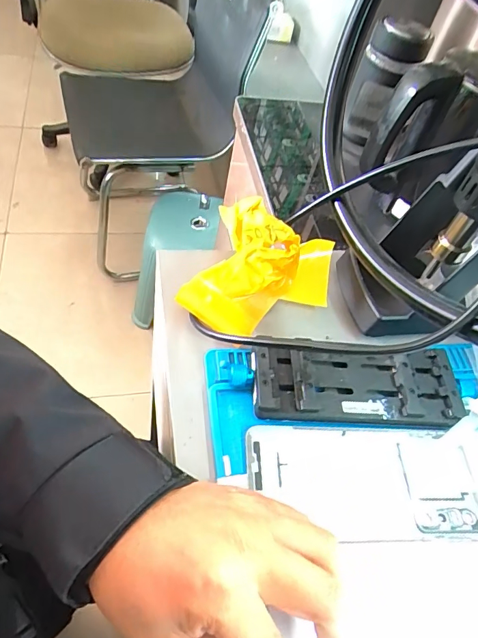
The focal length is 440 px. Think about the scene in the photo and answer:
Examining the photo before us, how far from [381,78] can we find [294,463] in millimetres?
531

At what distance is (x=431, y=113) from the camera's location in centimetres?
46.8

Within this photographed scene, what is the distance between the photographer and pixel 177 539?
0.20 m

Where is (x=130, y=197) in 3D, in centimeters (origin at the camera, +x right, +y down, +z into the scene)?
(-38.0, -42.5, 152.5)

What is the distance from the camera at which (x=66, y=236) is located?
1337 millimetres

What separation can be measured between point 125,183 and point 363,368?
4.609 feet

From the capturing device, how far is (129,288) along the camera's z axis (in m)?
1.30

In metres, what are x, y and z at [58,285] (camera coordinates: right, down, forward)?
(-0.528, -0.097, 1.277)

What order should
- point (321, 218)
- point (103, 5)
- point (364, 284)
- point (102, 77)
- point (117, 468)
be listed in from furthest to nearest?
point (103, 5) > point (102, 77) > point (321, 218) > point (364, 284) > point (117, 468)

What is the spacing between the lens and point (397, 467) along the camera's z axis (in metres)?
0.30

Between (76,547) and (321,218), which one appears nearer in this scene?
(76,547)

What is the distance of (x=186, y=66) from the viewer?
140.2 cm

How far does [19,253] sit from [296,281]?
1205 millimetres

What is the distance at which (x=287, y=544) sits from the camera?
0.21 metres

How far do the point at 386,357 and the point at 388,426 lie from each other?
2.02 inches

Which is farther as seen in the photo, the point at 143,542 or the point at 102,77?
the point at 102,77

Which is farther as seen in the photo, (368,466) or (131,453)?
(368,466)

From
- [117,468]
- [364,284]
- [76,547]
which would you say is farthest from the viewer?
[364,284]

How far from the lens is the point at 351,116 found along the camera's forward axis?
26.11 inches

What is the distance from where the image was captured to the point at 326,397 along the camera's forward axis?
0.31m

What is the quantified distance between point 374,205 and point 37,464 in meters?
0.51

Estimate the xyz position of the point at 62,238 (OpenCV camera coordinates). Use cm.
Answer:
(-53.6, -24.4, 132.8)

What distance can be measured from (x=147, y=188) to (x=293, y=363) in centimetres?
139.1
